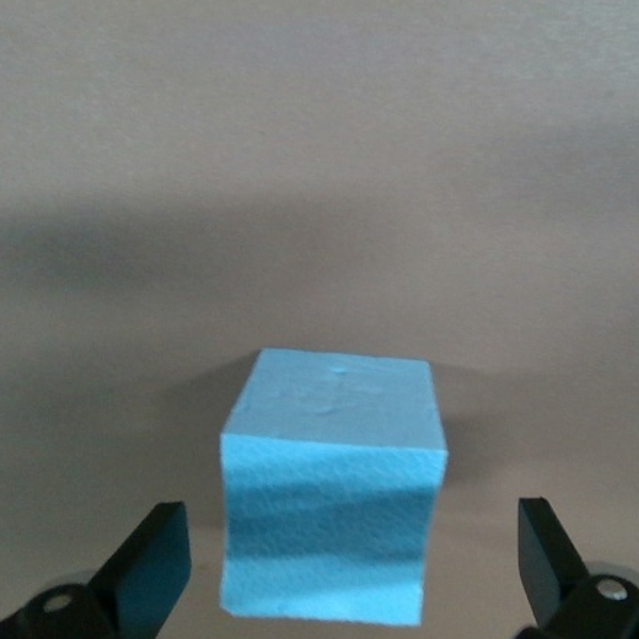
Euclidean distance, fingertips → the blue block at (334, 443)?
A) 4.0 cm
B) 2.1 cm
A) 4.0 cm
